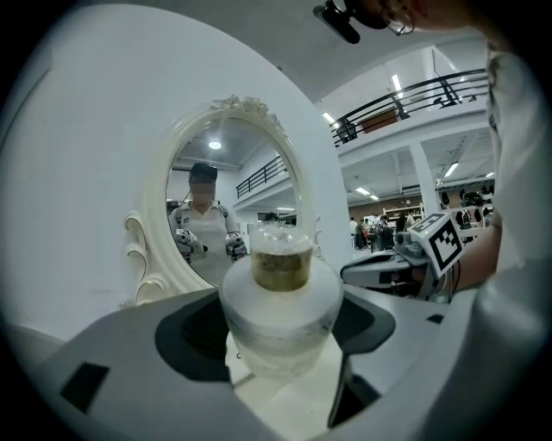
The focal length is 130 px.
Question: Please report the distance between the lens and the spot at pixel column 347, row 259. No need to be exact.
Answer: Roughly 78 centimeters.

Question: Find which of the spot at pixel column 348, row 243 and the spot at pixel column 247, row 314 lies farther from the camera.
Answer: The spot at pixel column 348, row 243, I'd say.

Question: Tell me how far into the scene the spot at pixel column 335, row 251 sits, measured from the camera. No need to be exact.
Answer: 66 centimeters from the camera.

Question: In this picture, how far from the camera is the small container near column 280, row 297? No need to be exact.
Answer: Roughly 8 centimeters.

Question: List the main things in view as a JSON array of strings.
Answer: ["oval mirror with an ornate cream frame", "pale bottle-like container with a brownish-green band near its top", "gripper", "black and white square marker", "person reflected in the mirror", "dark railing", "ceiling lights"]

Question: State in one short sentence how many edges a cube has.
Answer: A cube has twelve edges.

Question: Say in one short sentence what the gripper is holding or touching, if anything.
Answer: The gripper appears to be holding a pale, bottle-like container with a brownish-green band near its top.

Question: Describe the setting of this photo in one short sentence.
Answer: It is a large indoor space with white walls, ceiling lights and an upper level with a dark railing.

